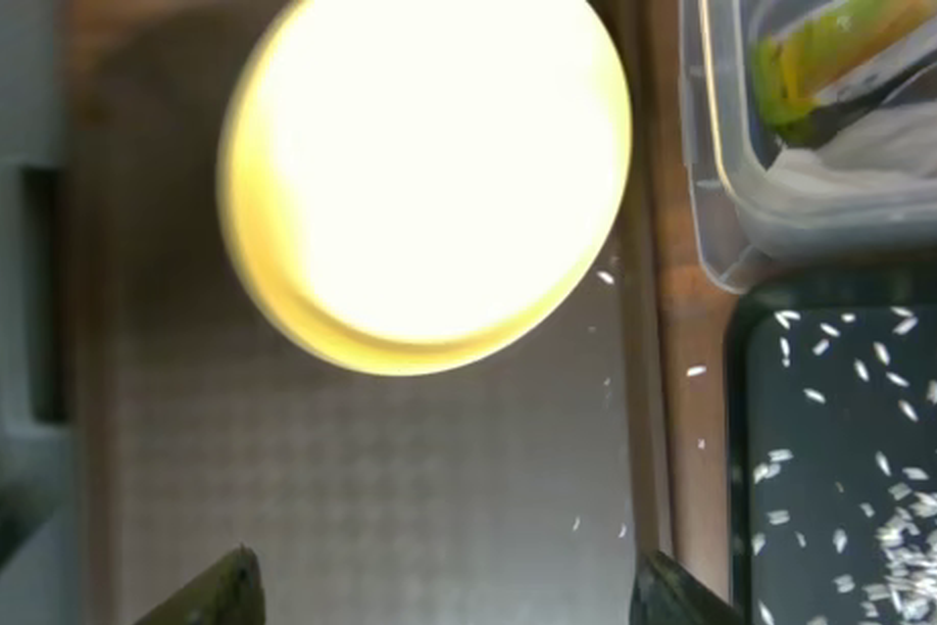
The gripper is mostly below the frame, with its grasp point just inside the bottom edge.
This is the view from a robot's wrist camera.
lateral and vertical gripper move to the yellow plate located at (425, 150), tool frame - left: 1 cm, then up: 4 cm
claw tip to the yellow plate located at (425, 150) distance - 24 cm
